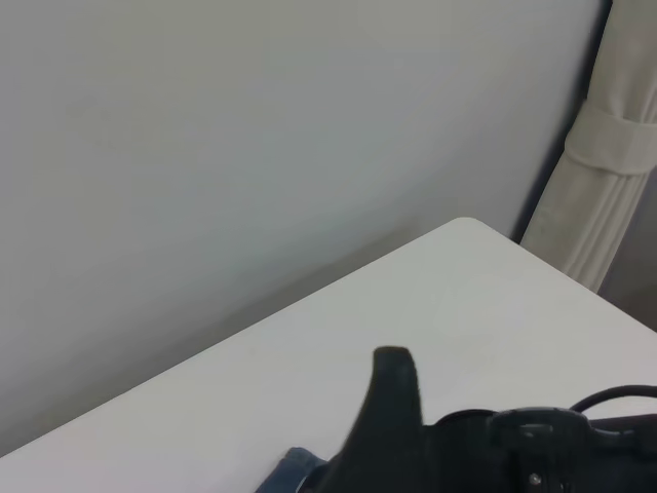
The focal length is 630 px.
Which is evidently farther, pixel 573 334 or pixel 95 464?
pixel 573 334

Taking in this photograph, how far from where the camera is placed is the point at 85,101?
0.49 meters

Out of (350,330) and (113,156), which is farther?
(350,330)

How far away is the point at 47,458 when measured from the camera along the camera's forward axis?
550mm

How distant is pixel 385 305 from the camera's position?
76.0cm

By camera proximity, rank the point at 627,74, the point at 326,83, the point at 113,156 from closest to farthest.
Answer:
the point at 113,156 → the point at 326,83 → the point at 627,74

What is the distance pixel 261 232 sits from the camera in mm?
735

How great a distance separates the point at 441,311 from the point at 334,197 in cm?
19.6

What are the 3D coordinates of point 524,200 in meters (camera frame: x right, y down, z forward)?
(0.376, -0.108, 1.257)

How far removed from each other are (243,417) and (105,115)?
30.3 cm

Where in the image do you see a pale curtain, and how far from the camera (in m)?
(606, 174), 1.168 m

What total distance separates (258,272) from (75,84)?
34.6 centimetres

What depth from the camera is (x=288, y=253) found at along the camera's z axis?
795 millimetres

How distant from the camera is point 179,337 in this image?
0.74 m

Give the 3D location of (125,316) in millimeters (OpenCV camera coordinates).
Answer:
(-217, 65, 656)

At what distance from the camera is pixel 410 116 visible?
0.81 m

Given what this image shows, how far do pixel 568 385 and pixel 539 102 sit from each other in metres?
0.54

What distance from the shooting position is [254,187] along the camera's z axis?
0.68 meters

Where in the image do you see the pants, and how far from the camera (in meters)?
(293, 467), 0.560 meters
